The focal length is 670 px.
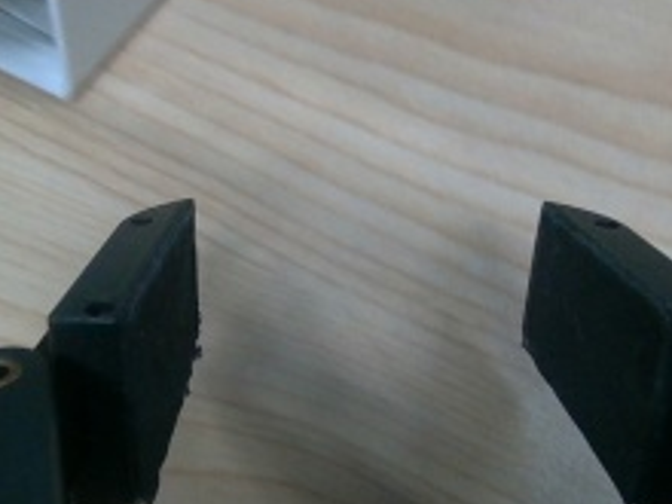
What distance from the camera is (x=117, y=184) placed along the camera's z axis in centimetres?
13.0

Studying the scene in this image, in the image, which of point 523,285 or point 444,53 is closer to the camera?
point 523,285

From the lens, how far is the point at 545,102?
0.478ft

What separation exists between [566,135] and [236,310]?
79 mm

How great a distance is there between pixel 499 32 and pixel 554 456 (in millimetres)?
94

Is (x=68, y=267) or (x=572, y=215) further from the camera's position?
(x=68, y=267)

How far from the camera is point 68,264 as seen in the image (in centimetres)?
12.2

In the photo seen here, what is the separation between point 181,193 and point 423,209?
0.05 metres

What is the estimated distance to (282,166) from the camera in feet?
0.44

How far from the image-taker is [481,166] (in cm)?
13.7

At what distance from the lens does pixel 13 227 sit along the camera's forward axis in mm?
124

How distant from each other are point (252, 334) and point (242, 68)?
0.203 ft

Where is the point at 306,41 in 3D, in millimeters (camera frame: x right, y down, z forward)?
(-7, -48, 150)

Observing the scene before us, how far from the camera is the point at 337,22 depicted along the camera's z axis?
0.501 feet

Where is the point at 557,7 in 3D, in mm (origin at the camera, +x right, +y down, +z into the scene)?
(53, -58, 159)

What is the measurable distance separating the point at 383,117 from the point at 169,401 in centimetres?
8.2

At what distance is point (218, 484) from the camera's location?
0.11 meters

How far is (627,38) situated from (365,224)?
80 millimetres

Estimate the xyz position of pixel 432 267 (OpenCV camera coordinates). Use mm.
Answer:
(18, 3, 127)

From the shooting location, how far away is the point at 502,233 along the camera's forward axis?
0.429 ft

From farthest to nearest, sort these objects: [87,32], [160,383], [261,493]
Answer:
[87,32] > [261,493] > [160,383]

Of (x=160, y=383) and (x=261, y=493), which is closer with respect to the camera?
(x=160, y=383)

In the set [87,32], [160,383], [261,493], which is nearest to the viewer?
[160,383]
